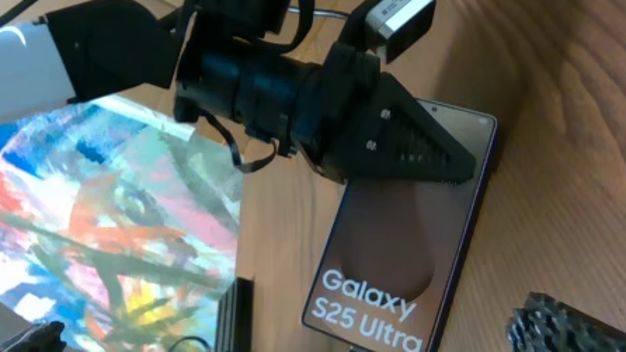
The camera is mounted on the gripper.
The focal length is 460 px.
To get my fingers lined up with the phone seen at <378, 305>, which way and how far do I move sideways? 0.063m right.
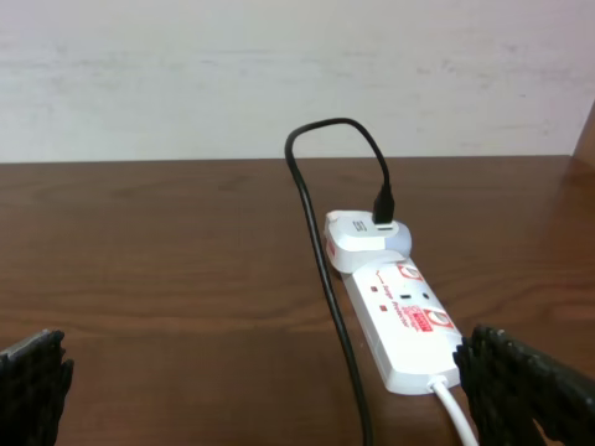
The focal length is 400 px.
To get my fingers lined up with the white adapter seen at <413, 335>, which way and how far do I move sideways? 0.112m right.
